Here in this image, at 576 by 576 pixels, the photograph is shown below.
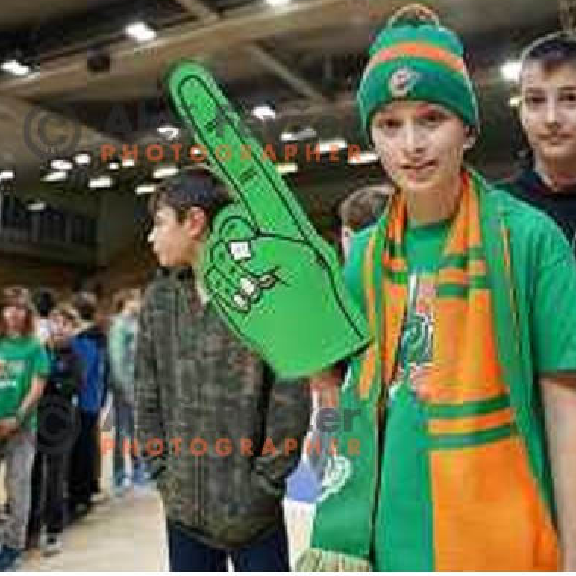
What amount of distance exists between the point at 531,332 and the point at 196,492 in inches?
23.4

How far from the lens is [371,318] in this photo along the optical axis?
4.11 feet

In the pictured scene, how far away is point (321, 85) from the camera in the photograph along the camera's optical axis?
1.64 meters

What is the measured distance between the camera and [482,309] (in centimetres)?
117

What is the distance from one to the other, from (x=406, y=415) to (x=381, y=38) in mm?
482

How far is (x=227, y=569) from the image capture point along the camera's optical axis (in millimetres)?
1478

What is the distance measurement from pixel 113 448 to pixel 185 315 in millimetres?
437

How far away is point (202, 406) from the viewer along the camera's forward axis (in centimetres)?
145

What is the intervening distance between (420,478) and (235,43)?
0.86 meters

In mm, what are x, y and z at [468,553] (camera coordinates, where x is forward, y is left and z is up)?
(1150, -220, -324)

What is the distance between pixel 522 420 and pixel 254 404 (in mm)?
467

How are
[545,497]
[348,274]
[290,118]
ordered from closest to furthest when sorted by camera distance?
[545,497] → [348,274] → [290,118]

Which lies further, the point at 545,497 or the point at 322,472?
the point at 322,472

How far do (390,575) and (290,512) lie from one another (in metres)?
0.32

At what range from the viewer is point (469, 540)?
3.76 ft

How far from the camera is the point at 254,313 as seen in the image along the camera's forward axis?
1.49 metres

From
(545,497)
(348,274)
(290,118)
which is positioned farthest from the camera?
(290,118)

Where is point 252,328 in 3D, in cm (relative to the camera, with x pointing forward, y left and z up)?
(148, 6, -6)

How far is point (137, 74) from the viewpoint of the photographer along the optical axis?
1717 mm

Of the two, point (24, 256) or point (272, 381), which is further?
point (24, 256)

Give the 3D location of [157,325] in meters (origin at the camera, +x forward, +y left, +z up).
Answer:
(1.50, 0.20, -0.06)

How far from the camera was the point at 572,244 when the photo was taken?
117cm

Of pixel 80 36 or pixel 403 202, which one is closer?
pixel 403 202
